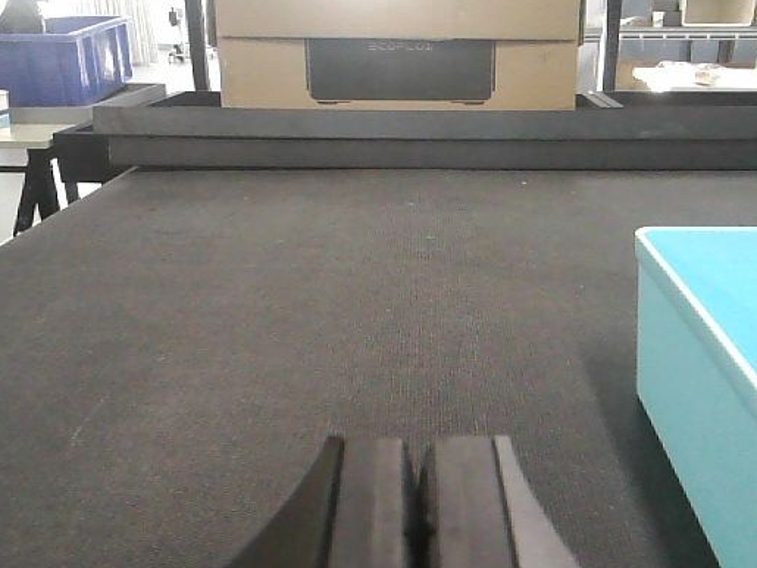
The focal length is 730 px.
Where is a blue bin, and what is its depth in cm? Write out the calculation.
Pixel: (72, 65)
Endpoints: (40, 34), (43, 105)
Size in pixels = √((43 − 40)² + (105 − 34)²) = 71 px
Actual size ≈ 13.5 cm
Distance from the camera = focal length × actual size / size in pixels = 730 × 13.5 / 71 = 138.8 cm
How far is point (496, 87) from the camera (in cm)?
93.9
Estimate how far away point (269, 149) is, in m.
0.948
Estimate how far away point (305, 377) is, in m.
0.461
